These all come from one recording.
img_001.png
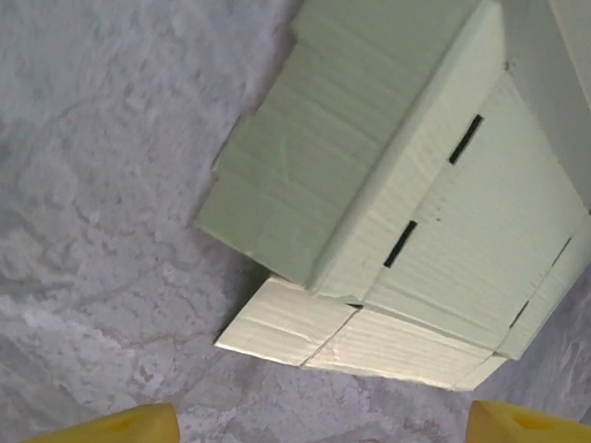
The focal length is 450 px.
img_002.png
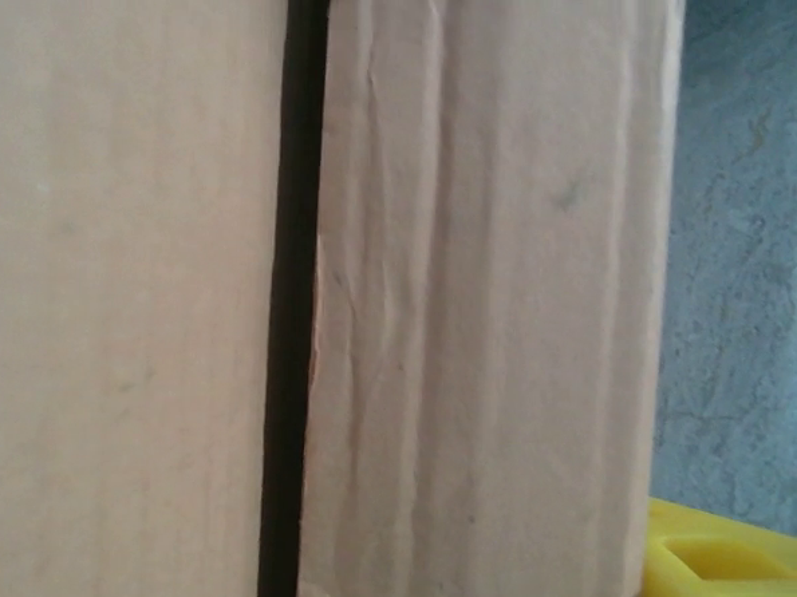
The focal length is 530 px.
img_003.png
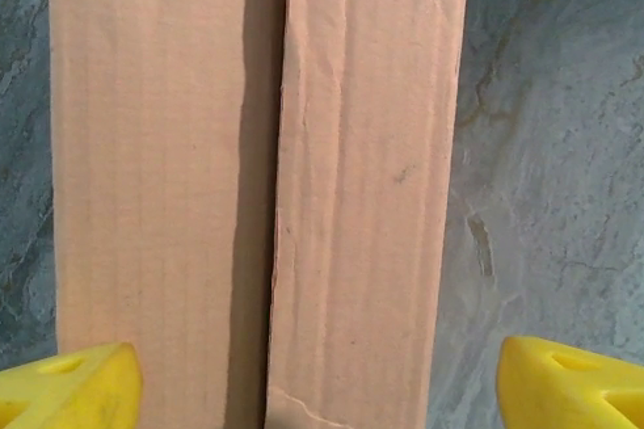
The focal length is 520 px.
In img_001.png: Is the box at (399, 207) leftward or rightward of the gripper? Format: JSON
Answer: {"answer": "right"}
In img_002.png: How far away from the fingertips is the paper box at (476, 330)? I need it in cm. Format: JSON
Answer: {"answer_cm": 5.1}
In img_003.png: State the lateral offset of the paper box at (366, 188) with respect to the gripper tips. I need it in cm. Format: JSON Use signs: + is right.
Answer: {"right_cm": 0.9}
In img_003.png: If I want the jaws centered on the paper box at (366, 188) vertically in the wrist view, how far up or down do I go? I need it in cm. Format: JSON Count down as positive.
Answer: {"down_cm": -2.9}
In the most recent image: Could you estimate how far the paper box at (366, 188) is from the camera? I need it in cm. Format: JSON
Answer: {"answer_cm": 9.5}
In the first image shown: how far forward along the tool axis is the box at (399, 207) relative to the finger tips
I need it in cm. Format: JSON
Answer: {"answer_cm": 7.5}
